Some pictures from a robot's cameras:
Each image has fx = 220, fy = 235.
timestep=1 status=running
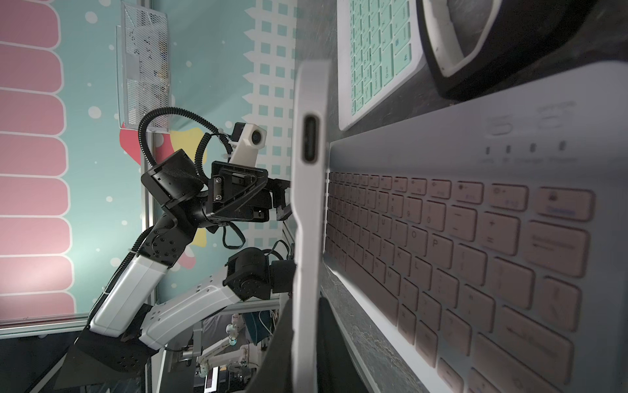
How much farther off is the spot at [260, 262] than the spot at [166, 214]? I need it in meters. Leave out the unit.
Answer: 0.088
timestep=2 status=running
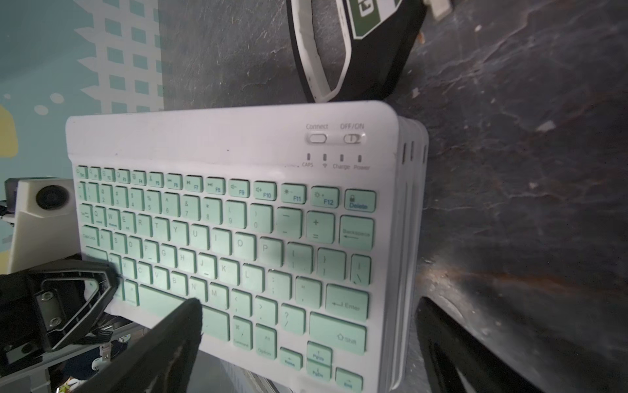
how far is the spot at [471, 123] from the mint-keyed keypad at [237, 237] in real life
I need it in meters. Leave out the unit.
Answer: 0.129
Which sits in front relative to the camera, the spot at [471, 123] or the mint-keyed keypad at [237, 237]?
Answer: spot at [471, 123]
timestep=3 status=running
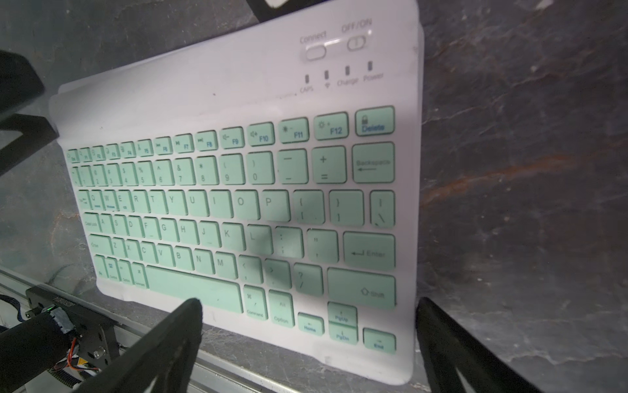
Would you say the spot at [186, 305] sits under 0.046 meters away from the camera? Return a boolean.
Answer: false
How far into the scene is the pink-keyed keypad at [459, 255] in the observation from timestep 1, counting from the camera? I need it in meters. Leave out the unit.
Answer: 0.113
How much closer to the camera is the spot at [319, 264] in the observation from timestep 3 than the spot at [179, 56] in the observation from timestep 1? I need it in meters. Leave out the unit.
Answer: 0.542
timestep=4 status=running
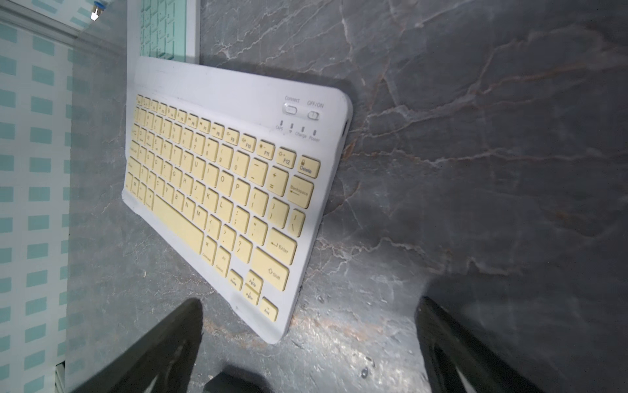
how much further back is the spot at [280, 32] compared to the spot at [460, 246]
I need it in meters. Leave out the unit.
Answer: 0.054
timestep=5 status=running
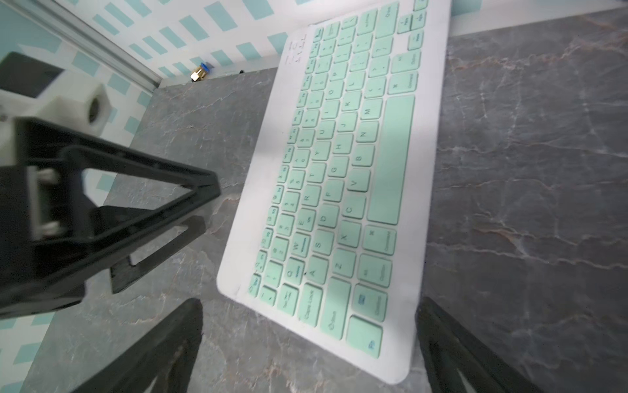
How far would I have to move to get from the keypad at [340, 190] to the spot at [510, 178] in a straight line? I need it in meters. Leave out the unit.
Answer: 0.094
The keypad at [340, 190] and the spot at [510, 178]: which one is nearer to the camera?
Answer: spot at [510, 178]
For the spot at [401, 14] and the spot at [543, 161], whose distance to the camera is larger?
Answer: spot at [401, 14]
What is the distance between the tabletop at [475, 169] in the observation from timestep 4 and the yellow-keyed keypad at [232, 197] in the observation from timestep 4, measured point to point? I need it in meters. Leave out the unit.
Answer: 0.149
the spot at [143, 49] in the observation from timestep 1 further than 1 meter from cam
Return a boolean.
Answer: false
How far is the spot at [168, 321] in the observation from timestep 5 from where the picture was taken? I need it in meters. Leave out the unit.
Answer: 0.079
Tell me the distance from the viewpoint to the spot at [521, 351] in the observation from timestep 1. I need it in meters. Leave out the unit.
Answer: 0.087
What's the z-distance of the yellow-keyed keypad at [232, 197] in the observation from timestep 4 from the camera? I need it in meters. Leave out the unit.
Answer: 0.168
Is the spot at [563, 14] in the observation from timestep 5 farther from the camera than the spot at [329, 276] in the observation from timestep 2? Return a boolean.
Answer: true
